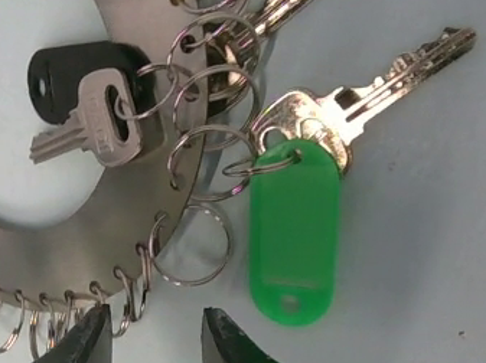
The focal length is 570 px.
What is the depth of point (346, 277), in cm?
14.6
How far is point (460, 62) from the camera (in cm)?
12.5
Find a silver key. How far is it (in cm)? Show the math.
Pixel: (91, 126)
Endpoints: (86, 150), (90, 72)
Apparent span = sqrt((90 - 86)^2 + (150 - 72)^2) = 78 px
True span: about 2.2 cm
Distance from the camera = focal length * true span / apparent span = 570 * 2.2 / 78 = 16.1 cm
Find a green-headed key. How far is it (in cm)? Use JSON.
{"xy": [296, 175], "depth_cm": 13.9}
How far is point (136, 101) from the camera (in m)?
0.157
